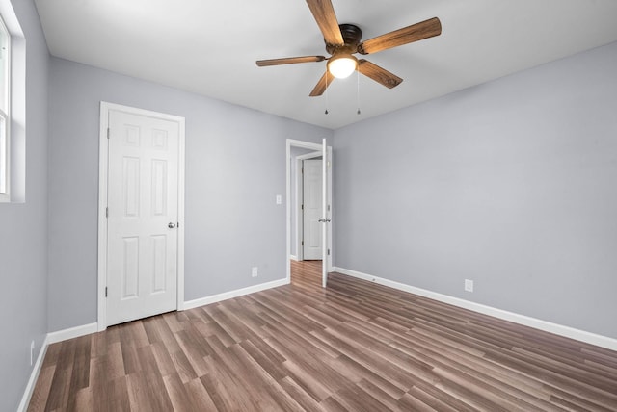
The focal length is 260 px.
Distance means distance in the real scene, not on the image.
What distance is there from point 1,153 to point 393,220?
3.83 metres

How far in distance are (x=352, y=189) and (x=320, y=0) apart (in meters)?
3.24

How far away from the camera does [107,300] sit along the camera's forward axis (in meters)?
2.53

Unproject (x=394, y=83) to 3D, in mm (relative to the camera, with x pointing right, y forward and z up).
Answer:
(760, 2258, 1083)

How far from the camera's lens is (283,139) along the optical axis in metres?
3.97

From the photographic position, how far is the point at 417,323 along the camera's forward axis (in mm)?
2623

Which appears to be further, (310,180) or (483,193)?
(310,180)

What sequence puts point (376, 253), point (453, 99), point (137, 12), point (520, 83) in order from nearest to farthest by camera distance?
point (137, 12) < point (520, 83) < point (453, 99) < point (376, 253)

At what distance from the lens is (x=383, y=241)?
3918 millimetres

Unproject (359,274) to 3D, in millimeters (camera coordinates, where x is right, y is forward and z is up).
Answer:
(840, 4254, -1145)

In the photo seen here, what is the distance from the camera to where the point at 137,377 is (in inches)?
71.4

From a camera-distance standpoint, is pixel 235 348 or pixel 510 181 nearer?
pixel 235 348

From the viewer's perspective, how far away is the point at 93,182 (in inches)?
97.7

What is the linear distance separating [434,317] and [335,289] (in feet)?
4.39

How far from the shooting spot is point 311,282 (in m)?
4.05

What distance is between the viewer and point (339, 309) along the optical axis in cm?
298

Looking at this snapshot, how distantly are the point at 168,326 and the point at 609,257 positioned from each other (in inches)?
161

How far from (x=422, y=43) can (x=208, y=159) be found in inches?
102

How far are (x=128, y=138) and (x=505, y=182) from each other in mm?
4018

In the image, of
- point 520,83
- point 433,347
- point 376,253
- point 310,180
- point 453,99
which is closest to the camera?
point 433,347

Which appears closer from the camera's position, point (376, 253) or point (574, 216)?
point (574, 216)

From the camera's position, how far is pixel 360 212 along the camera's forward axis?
427 cm

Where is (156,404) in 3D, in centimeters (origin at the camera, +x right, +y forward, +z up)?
(-93, 156, -122)
